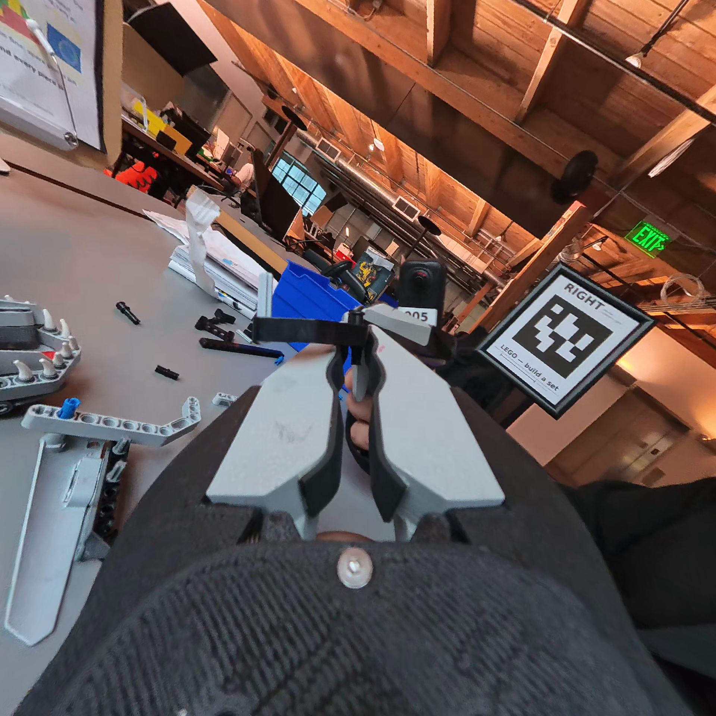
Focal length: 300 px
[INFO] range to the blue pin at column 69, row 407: 129 millimetres
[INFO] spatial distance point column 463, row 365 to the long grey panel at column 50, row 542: 1254 millimetres
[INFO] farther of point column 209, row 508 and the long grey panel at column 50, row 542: the long grey panel at column 50, row 542
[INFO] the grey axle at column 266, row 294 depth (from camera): 100 millimetres
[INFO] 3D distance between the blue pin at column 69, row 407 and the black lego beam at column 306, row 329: 116 millimetres
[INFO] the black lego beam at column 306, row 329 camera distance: 97 millimetres
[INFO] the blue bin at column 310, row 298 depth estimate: 437 millimetres
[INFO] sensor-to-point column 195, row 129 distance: 3458 millimetres
